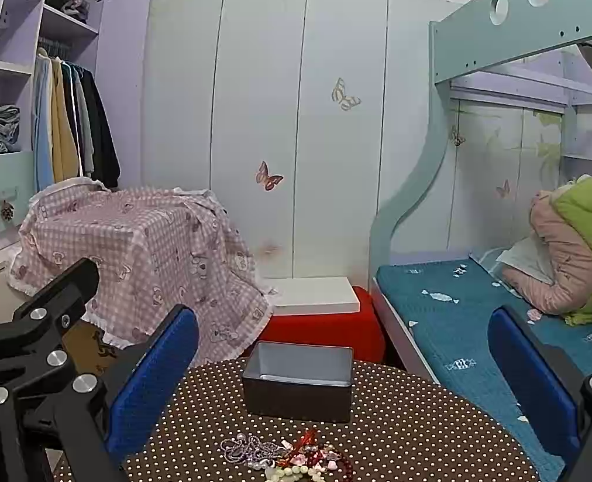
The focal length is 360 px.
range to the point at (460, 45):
118.9 cm
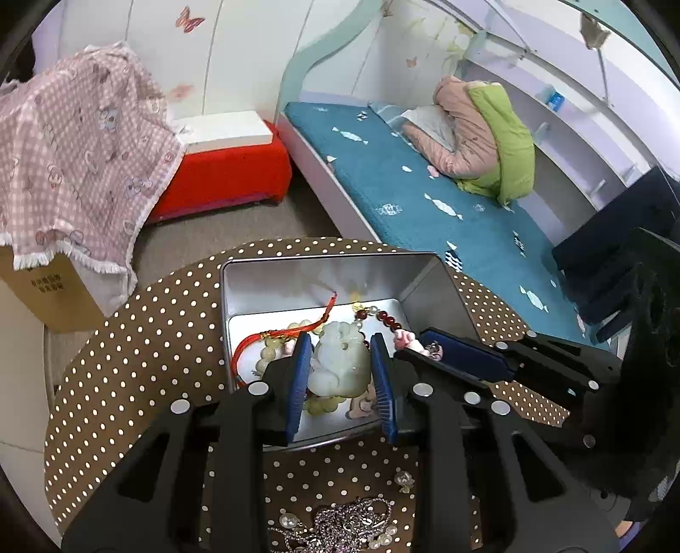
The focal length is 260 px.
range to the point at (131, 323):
14.4 cm
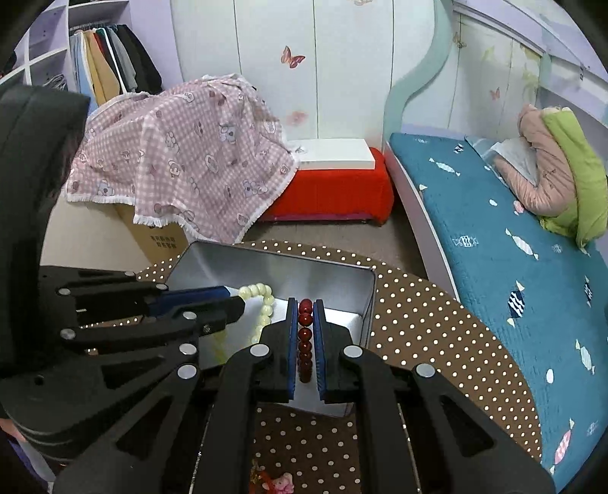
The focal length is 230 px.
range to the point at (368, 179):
103.9 cm
